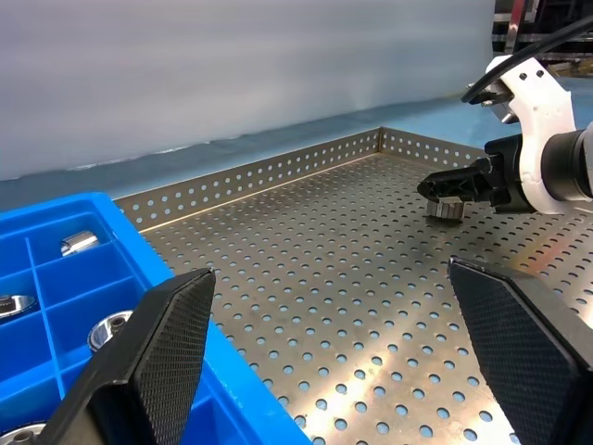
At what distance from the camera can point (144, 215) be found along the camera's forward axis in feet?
1.265

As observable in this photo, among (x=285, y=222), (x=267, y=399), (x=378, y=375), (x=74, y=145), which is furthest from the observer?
(x=74, y=145)

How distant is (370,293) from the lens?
28.8 cm

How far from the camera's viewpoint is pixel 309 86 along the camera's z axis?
2.225 ft

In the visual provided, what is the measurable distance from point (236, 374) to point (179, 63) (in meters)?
0.510

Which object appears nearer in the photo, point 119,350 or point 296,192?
point 119,350

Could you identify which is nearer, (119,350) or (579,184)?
(119,350)

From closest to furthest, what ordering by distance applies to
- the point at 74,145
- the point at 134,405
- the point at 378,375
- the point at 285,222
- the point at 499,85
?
the point at 134,405
the point at 378,375
the point at 499,85
the point at 285,222
the point at 74,145

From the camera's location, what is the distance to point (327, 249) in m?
0.339

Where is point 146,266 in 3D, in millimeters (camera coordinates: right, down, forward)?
(-89, 24, 217)

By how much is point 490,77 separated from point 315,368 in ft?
0.752

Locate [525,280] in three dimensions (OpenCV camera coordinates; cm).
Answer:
(5.0, 1.2, 7.9)

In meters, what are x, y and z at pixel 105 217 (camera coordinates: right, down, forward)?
(-0.141, -0.007, 0.268)

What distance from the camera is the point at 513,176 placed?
0.288 m

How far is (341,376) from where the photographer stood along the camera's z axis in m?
0.220

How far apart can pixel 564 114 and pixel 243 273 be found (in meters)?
0.278

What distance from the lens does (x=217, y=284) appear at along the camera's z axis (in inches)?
11.85

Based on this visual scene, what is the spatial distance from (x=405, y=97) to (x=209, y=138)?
19.39 inches

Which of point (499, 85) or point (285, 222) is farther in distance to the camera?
point (285, 222)

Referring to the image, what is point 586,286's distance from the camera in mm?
283

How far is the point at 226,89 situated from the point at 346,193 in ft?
0.953

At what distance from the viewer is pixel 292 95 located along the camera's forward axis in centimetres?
66.4

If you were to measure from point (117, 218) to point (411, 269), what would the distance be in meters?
0.237
